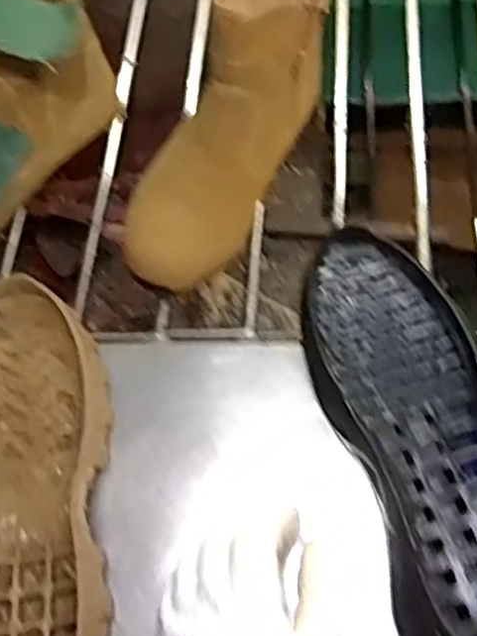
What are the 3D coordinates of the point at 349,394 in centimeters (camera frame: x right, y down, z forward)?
(7.6, 5.1, 50.8)

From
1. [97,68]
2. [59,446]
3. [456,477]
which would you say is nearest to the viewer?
[456,477]

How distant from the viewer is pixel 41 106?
61.3 centimetres

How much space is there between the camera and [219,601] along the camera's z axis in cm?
42.2

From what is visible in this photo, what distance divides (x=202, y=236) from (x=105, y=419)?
152 mm

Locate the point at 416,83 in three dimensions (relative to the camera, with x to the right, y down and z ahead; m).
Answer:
(0.165, -0.217, 0.663)

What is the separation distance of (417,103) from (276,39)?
0.18 m

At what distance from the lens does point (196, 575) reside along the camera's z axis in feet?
1.46

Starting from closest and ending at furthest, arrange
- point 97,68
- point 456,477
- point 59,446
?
1. point 456,477
2. point 59,446
3. point 97,68

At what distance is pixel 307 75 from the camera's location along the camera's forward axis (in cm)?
60.0

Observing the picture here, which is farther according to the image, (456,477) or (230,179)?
(230,179)

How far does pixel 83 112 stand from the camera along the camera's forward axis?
0.65 metres

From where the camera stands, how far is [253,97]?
55.3 centimetres

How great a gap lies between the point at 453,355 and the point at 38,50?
0.37 metres

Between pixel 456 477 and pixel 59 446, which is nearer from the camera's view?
pixel 456 477

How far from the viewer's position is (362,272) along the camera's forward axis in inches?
21.37

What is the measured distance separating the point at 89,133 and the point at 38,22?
128 mm

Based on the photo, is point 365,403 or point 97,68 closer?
point 365,403

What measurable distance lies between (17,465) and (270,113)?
12.42 inches

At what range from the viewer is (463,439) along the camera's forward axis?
1.621 feet

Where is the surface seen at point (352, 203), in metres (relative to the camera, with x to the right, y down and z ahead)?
(0.168, -0.169, 1.075)

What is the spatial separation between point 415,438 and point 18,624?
0.881 ft

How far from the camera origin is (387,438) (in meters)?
0.49
